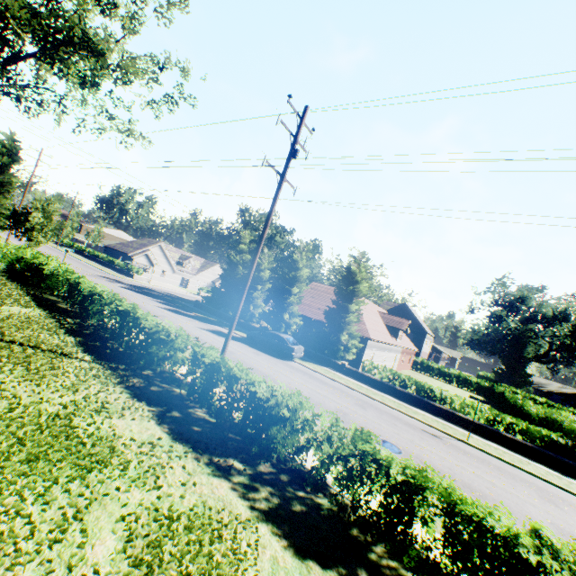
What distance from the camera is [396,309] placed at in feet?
185

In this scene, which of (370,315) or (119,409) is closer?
(119,409)

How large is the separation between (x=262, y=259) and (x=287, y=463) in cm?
2669

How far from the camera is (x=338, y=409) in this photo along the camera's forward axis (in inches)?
559

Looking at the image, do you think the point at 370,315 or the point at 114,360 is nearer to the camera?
the point at 114,360

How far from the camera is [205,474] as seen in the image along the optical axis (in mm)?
6375

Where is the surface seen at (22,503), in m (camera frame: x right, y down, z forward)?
(-4.00, 3.24, 4.33)

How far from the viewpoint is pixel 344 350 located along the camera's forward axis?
2578cm

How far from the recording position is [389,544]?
562 centimetres

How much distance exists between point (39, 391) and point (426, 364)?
170 feet

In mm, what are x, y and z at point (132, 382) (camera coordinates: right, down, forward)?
(-5226, 3166, 9695)

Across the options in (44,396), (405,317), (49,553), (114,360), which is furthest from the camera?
(405,317)

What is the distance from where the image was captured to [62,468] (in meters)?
5.23

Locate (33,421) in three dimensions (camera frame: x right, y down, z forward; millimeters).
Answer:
(-5445, 2862, 6168)

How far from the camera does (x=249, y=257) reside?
35.0 metres

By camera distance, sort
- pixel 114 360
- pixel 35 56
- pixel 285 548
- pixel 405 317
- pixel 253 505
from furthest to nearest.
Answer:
1. pixel 405 317
2. pixel 35 56
3. pixel 114 360
4. pixel 253 505
5. pixel 285 548

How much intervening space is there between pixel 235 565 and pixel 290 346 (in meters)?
17.3

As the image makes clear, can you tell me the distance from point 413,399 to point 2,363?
2172 cm

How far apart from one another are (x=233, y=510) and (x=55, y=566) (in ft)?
9.24

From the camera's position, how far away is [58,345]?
10.5 metres

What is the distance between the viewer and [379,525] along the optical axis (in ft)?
19.2

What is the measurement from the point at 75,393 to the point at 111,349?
426 centimetres
